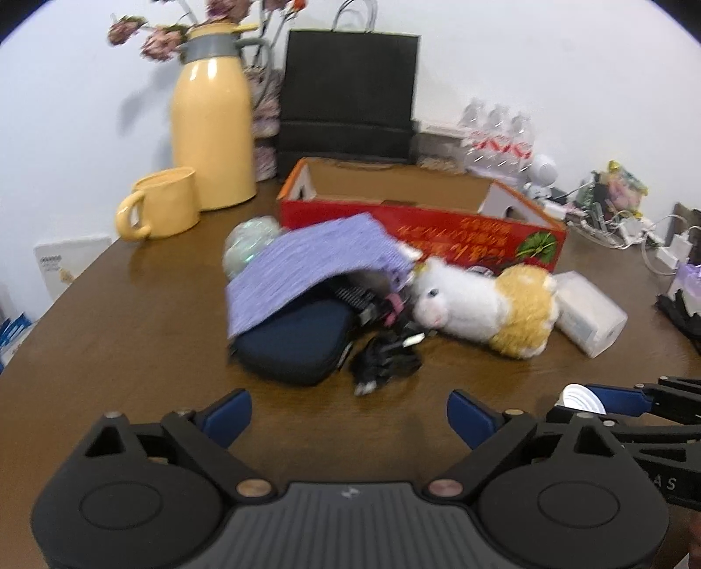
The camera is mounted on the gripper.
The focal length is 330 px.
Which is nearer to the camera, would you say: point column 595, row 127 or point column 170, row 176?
point column 170, row 176
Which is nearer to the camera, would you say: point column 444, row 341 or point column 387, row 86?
point column 444, row 341
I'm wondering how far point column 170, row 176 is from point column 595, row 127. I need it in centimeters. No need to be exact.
101
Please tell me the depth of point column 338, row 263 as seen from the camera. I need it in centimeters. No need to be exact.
21
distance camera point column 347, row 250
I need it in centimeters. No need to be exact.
23
